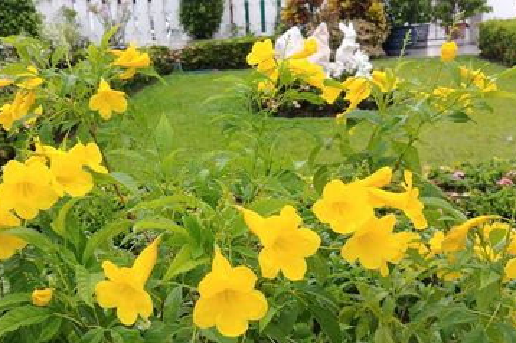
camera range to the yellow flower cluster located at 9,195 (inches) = 28.5
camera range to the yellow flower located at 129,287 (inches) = 27.9
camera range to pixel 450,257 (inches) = 32.3
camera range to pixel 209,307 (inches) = 26.8
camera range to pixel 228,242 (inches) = 28.9
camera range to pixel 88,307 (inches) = 31.2
